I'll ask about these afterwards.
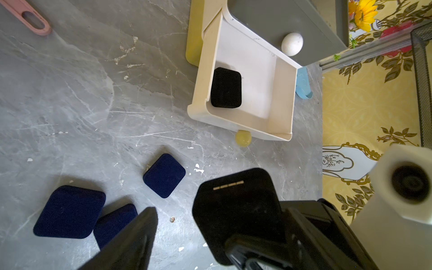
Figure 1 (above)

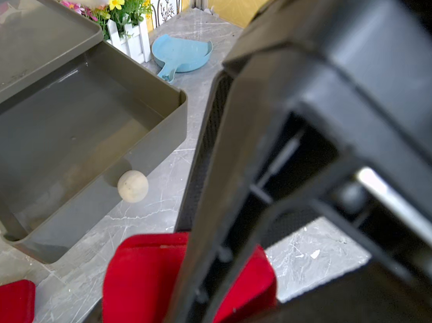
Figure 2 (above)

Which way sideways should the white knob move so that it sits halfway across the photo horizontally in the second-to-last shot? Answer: Left
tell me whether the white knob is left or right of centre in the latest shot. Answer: Left
